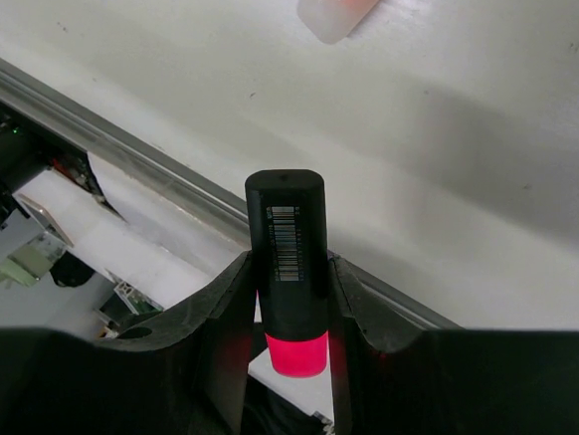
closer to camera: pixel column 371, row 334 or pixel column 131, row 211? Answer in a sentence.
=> Pretty sure it's pixel column 371, row 334.
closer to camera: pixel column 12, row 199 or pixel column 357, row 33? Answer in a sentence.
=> Pretty sure it's pixel column 357, row 33.
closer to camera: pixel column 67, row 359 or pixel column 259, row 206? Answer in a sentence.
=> Pretty sure it's pixel column 67, row 359.
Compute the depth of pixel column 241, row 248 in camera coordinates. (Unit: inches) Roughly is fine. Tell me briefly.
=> About 15 inches from the camera.
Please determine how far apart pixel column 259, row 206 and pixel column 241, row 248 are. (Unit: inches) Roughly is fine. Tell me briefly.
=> 10 inches or so.
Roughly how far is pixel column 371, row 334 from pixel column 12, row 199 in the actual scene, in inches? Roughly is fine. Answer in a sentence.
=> My estimate is 21 inches.
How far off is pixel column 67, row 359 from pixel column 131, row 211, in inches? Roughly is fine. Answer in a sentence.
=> It comes to 19 inches.
